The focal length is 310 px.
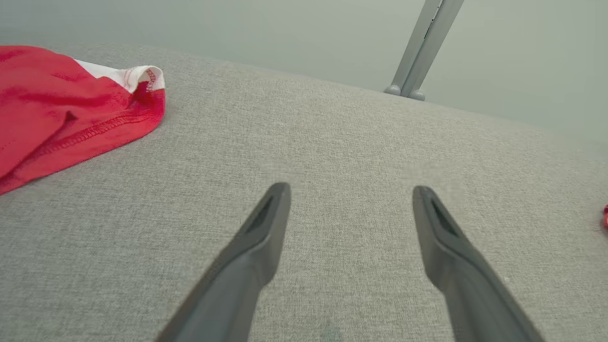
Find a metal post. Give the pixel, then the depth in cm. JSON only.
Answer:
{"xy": [430, 30], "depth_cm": 58.8}

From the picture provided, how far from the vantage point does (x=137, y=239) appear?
17.0 cm

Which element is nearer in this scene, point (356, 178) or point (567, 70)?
point (356, 178)

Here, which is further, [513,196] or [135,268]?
[513,196]

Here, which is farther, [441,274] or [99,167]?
[99,167]

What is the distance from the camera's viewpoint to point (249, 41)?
602 mm

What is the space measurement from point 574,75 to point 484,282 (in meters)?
0.86

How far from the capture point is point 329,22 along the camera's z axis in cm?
57.9

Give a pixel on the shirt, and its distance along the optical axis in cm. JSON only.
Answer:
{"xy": [21, 113], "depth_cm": 19.5}

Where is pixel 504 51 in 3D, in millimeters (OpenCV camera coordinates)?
(428, -258, 607)

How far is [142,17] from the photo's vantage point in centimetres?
57.4

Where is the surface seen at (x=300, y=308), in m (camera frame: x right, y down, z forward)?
(-0.001, 0.071, 0.157)

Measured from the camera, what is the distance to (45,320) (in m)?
0.14

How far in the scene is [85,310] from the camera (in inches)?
5.64

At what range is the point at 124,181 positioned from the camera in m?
0.20

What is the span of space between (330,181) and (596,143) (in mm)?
495

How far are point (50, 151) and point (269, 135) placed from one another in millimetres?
135

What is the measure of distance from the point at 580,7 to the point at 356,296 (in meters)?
0.76

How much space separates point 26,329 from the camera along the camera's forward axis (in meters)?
0.14
